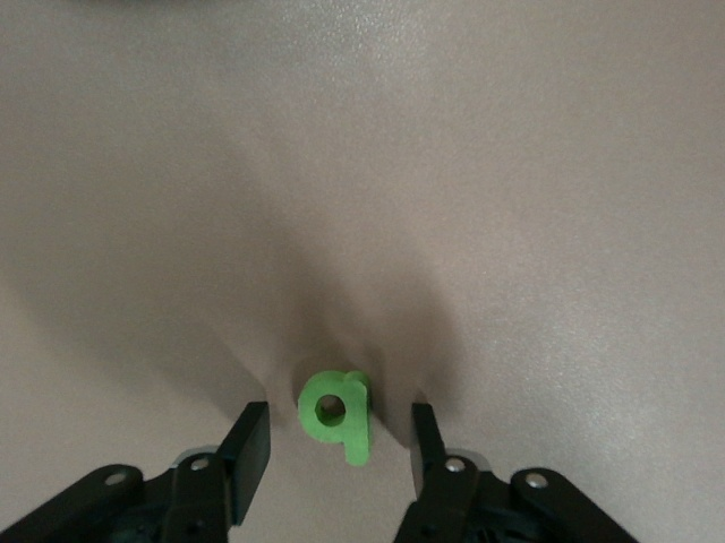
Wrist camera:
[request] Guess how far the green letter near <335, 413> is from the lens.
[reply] 0.156 meters.
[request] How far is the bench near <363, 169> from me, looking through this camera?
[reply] 0.139 meters.
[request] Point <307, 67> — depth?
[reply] 0.134 meters.
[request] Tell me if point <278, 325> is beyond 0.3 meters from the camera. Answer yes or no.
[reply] No.
